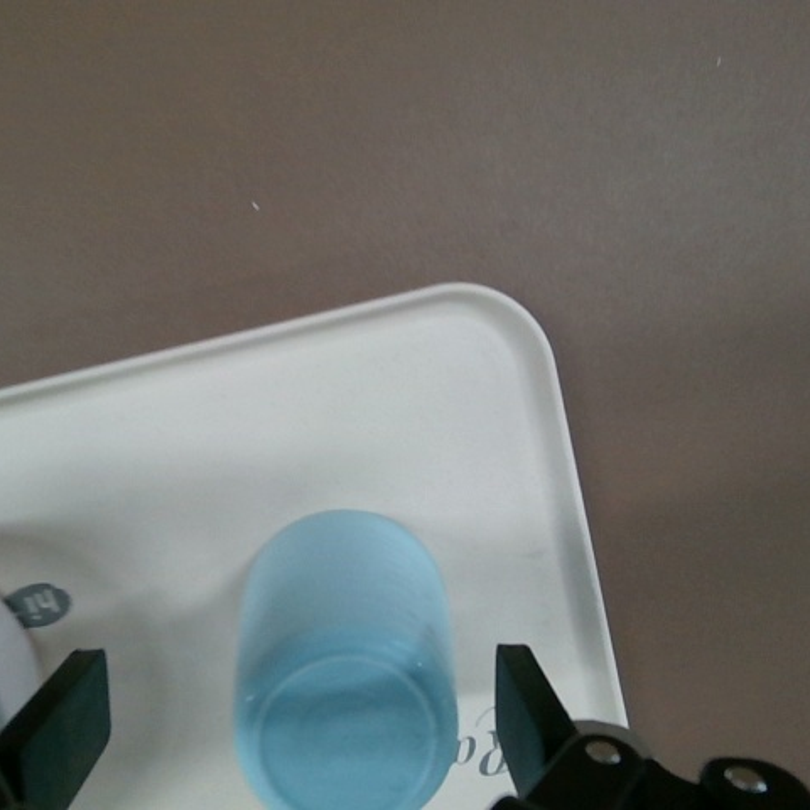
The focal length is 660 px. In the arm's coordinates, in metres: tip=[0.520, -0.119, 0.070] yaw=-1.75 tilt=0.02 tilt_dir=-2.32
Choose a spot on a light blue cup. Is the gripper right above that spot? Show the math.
Light blue cup: at (346, 699)
Where the gripper would land: (305, 659)
Gap right in the picture ≈ 0.010 m
Gap up in the picture ≈ -0.001 m
Picture right, in the arm's axes = (cos(yaw), sin(yaw)) = (cos(-1.75), sin(-1.75)) = (-0.178, -0.984)
Picture up, in the arm's axes = (-sin(yaw), cos(yaw)) = (0.984, -0.178)
Move = gap right × picture right + gap up × picture up = 0.010 × (-0.178, -0.984) + (-0.001) × (0.984, -0.178) = (-0.003, -0.010) m
New position = tip + move = (0.520, -0.119) + (-0.003, -0.010) = (0.517, -0.129) m
Distance to move = √((-0.003)² + (-0.010)²) = 0.010 m
Lined up (within 0.02 m)? 0.010 < 0.02, so yes
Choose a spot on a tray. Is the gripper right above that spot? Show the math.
Tray: at (117, 490)
Where the gripper would land: (305, 659)
Gap right in the picture ≈ -0.070 m
Gap up in the picture ≈ 0.028 m
Picture right, in the arm's axes = (cos(yaw), sin(yaw)) = (cos(-1.75), sin(-1.75)) = (-0.178, -0.984)
Picture up, in the arm's axes = (-sin(yaw), cos(yaw)) = (0.984, -0.178)
Move = gap right × picture right + gap up × picture up = -0.070 × (-0.178, -0.984) + 0.028 × (0.984, -0.178) = (0.040, 0.064) m
New position = tip + move = (0.520, -0.119) + (0.040, 0.064) = (0.560, -0.055) m
Distance to move = √(0.040² + 0.064²) = 0.075 m
Lined up (within 0.02 m)? 0.075 ≥ 0.02, so no
